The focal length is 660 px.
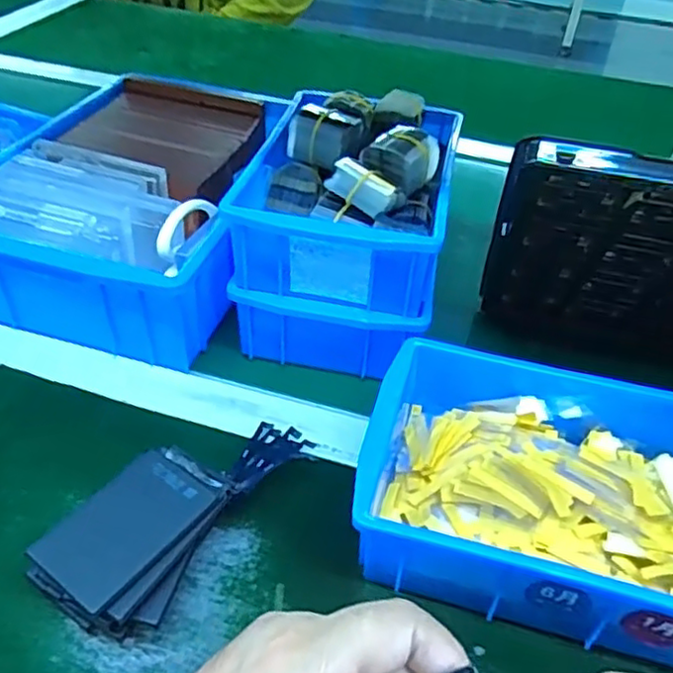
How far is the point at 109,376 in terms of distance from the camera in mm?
438

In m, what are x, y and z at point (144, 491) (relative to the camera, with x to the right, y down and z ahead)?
(-0.095, 0.077, 0.326)

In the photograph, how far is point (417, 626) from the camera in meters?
0.202

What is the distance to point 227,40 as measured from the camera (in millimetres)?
982

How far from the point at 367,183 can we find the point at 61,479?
0.825ft

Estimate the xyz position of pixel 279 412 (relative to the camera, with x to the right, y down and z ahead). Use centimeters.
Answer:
(-3.7, 4.9, 43.0)

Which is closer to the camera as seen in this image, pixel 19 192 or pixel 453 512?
pixel 453 512

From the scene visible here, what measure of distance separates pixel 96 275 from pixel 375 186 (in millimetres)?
181

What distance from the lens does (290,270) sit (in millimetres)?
410

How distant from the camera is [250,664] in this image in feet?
0.622

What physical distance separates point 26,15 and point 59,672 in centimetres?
101.2

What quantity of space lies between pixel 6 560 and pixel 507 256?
0.340 metres

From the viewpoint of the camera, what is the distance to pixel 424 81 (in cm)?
94.8

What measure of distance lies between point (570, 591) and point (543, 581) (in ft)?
0.041

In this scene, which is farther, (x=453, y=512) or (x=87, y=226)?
(x=87, y=226)

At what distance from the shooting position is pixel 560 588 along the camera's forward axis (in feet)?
0.985

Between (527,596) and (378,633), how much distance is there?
0.139 metres

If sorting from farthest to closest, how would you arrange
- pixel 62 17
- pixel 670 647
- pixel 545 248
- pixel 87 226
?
pixel 62 17 → pixel 87 226 → pixel 545 248 → pixel 670 647

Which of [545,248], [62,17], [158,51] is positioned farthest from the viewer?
[62,17]

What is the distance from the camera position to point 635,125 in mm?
842

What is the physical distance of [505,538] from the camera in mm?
335

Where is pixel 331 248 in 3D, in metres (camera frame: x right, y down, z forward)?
(-0.003, -0.052, 0.393)

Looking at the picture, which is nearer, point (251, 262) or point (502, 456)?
point (502, 456)
